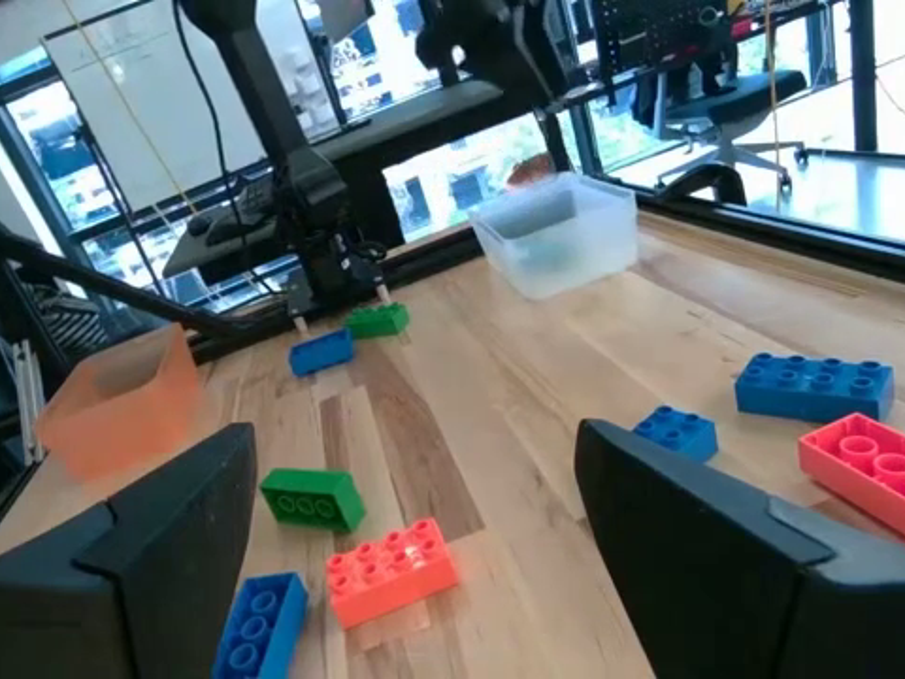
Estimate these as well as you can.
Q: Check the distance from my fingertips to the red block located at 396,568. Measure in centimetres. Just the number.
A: 22.3
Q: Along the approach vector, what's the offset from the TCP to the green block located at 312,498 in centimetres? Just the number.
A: 22.8
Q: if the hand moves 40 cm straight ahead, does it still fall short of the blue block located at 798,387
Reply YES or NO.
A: NO
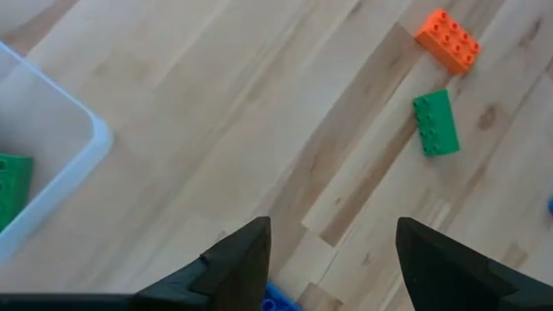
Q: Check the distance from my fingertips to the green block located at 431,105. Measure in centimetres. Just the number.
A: 24.7
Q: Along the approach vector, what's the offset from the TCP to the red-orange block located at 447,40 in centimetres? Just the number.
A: 25.5
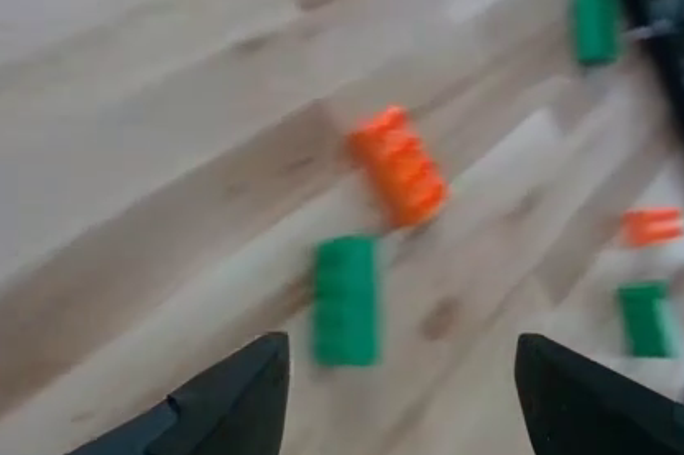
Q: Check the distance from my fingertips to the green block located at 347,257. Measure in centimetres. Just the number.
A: 15.7
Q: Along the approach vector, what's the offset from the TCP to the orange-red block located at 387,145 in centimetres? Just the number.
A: 20.4
